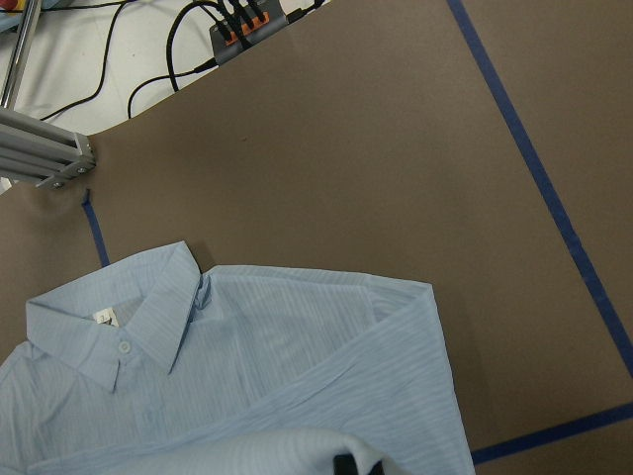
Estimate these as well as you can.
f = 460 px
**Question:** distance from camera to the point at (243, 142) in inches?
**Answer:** About 16.9 in from the camera.

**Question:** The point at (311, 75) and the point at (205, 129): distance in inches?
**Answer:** Close to 4.5 in.

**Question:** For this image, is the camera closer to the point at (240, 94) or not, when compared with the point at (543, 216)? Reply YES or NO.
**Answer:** NO

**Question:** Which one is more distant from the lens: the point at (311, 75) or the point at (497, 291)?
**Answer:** the point at (311, 75)

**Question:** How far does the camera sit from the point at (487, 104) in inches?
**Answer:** Close to 14.5 in.

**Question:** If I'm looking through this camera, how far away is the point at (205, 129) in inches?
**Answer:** 17.4 in from the camera.

